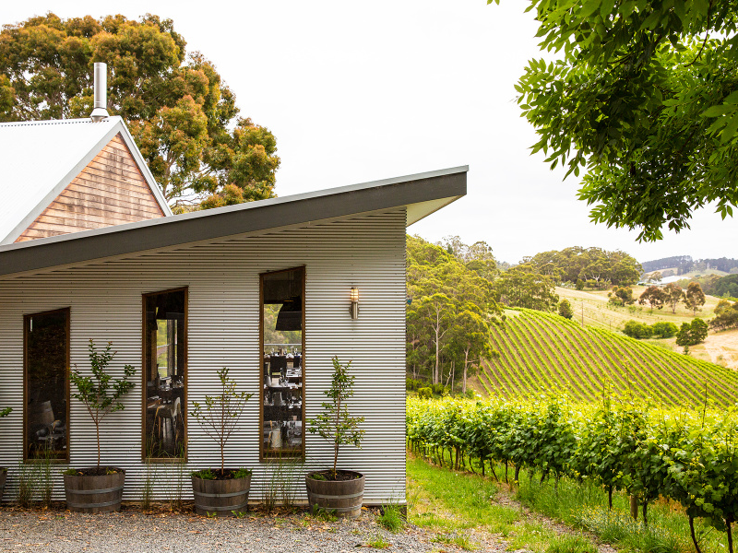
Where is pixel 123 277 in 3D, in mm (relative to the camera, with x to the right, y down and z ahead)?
(-2665, 16, 5807)

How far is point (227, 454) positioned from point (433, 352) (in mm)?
40821

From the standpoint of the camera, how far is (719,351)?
185ft

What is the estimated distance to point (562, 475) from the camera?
6709 millimetres

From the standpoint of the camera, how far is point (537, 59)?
474 centimetres

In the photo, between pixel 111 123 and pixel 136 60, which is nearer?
pixel 111 123

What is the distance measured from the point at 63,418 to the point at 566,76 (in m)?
6.09

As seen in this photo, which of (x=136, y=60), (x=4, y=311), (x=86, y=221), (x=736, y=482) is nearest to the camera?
(x=736, y=482)

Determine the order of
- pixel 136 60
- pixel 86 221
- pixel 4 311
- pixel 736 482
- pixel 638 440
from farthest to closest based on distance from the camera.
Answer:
pixel 136 60 → pixel 86 221 → pixel 4 311 → pixel 638 440 → pixel 736 482

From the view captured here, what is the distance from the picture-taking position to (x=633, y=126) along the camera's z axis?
3.98m

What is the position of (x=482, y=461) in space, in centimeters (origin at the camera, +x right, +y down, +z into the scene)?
(171, 278, 813)

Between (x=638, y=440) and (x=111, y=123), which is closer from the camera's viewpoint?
(x=638, y=440)

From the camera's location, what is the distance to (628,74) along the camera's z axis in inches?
153

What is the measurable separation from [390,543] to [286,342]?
2.23 m

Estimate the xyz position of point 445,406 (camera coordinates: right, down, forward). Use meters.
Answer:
(1.42, 2.44, 10.11)

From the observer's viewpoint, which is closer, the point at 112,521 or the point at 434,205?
the point at 112,521

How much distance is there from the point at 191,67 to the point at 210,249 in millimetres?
19126

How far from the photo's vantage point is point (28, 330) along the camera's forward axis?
5.79 metres

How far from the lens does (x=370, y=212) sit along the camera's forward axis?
5755 millimetres

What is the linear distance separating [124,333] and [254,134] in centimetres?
1715

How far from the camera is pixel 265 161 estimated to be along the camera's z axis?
21040 mm

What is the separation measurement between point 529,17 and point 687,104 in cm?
148

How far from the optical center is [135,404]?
18.6ft
